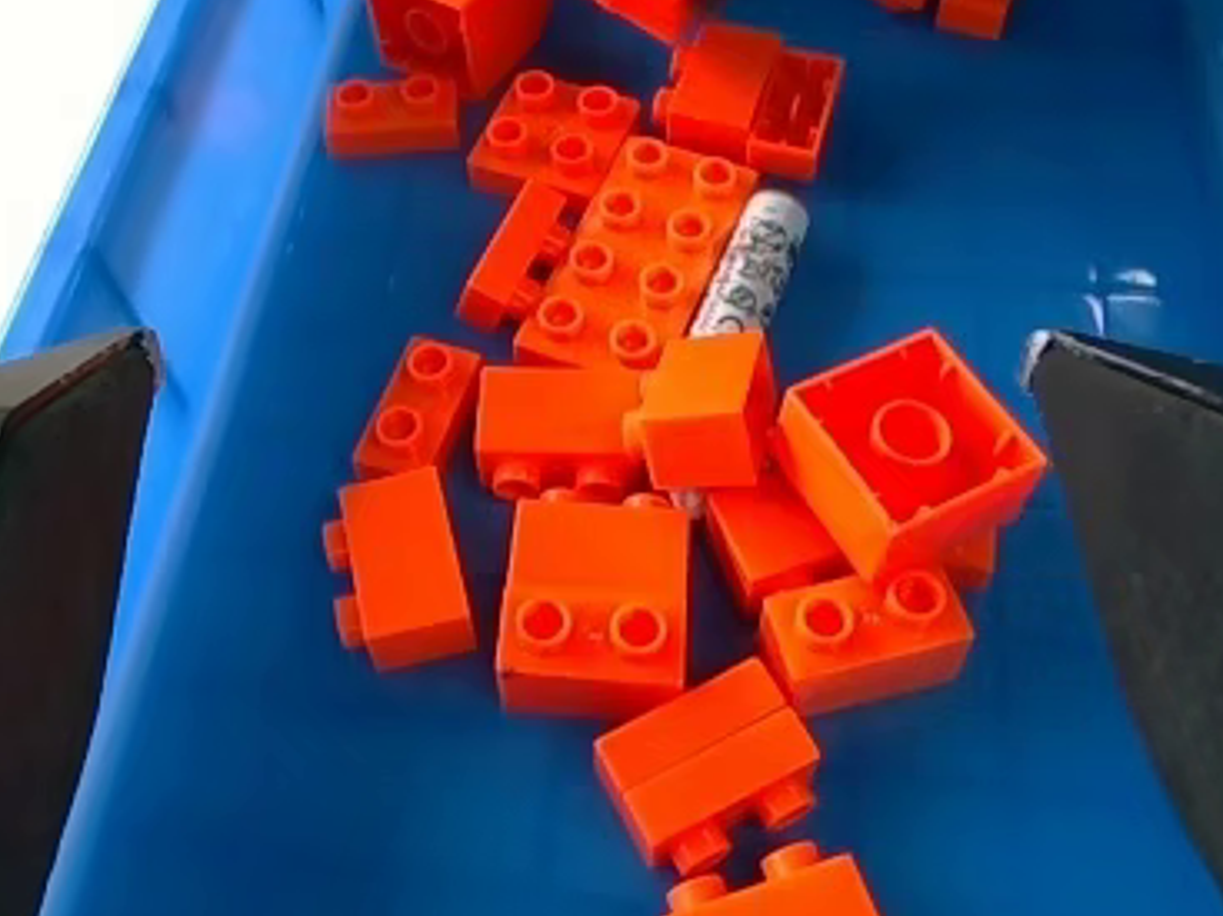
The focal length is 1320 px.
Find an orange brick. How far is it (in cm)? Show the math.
Position in the image: (414, 424)
Opposite edges: (393, 470), (454, 347)
Size in pixels = √((454 − 393)² + (470 − 347)²) = 137 px
True size ≈ 2.5 cm
Distance from the camera = focal length × true size ÷ size in pixels = 1320 × 2.5 ÷ 137 = 24.1 cm
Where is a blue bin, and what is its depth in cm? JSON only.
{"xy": [1214, 148], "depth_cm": 26.9}
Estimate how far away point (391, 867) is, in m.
0.203
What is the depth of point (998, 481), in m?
0.197
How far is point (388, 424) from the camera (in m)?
0.241
